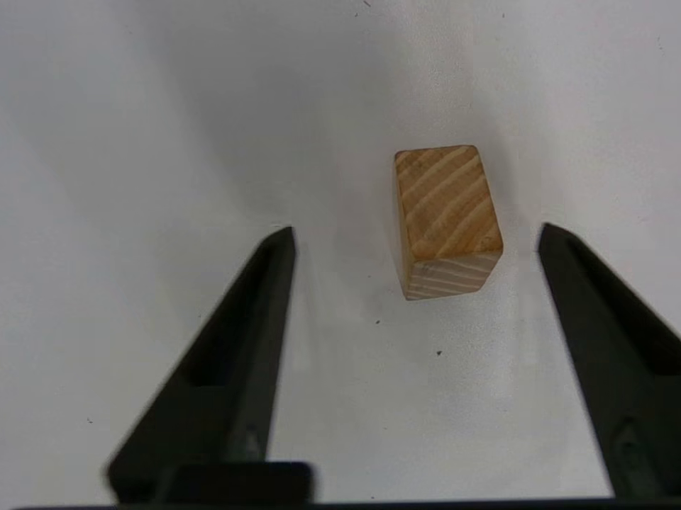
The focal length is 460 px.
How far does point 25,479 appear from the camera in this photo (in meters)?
0.18

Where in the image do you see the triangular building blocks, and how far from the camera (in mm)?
(447, 224), 124 mm

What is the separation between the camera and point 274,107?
13.2 centimetres

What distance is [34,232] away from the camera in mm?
144

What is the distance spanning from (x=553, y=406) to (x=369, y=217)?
0.11 meters

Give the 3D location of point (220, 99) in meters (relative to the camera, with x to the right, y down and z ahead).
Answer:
(-0.033, -0.043, 0.131)

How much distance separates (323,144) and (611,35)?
9.0cm

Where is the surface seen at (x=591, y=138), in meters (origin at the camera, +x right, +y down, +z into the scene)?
(0.078, -0.037, 0.136)

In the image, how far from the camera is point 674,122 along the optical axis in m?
0.13

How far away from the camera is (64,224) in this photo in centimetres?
14.3

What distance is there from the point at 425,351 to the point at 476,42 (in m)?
0.10

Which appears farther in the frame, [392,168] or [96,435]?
[96,435]

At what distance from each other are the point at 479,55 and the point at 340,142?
0.154 ft

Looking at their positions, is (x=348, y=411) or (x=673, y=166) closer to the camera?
(x=673, y=166)

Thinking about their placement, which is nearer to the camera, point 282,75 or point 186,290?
point 282,75

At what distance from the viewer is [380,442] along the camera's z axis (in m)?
0.17

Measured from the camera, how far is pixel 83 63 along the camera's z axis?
0.13 metres

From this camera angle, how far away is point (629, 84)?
5.12 inches
